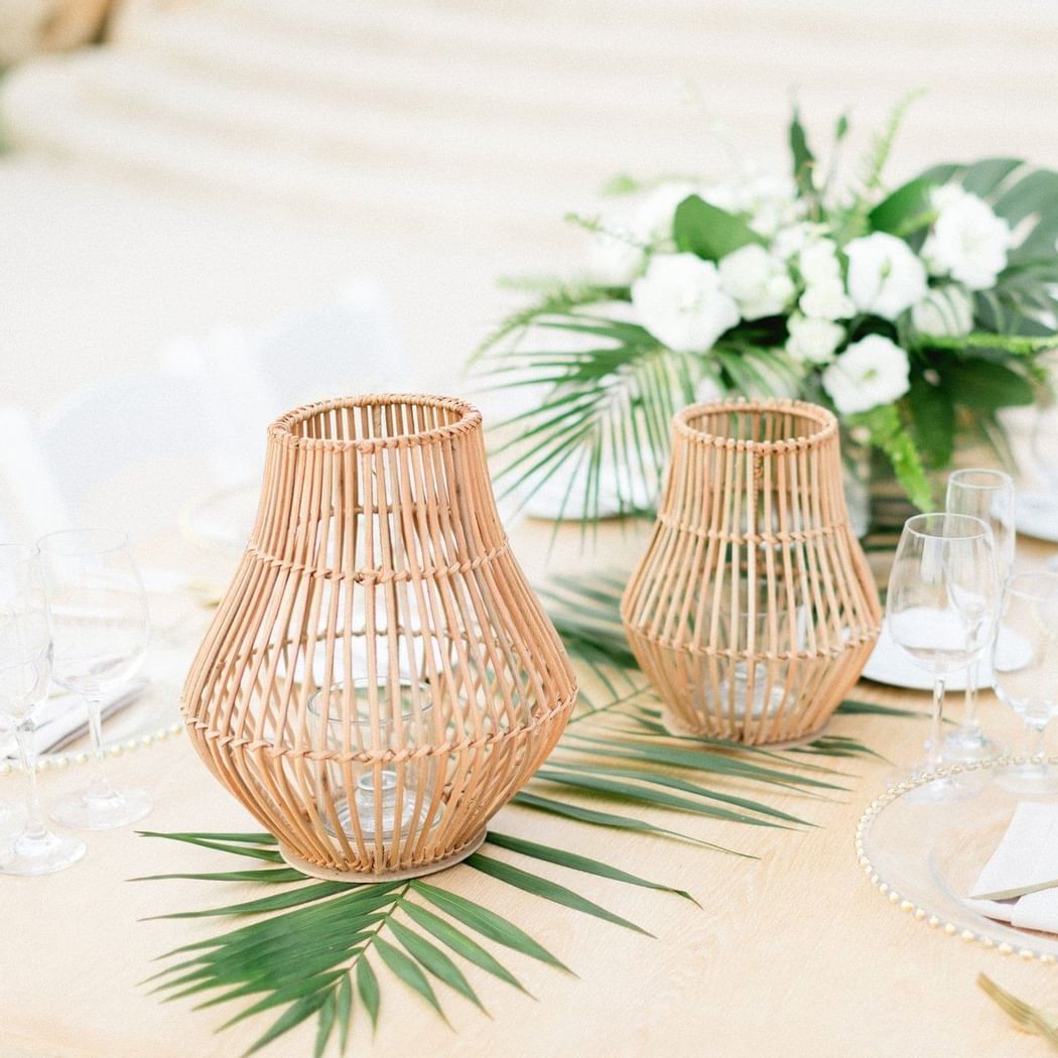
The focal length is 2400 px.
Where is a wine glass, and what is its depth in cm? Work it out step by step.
Location: (96, 653)
Opposite edges: (88, 529), (105, 828)
Apparent size = √((105 − 88)² + (828 − 529)²) = 299 px
Physical size ≈ 21.0 cm
Distance from the camera = focal length × physical size / apparent size = 2400 × 21.0 / 299 = 168.6 cm
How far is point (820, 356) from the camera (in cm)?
205.0
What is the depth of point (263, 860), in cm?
163.5
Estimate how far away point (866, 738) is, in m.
1.82
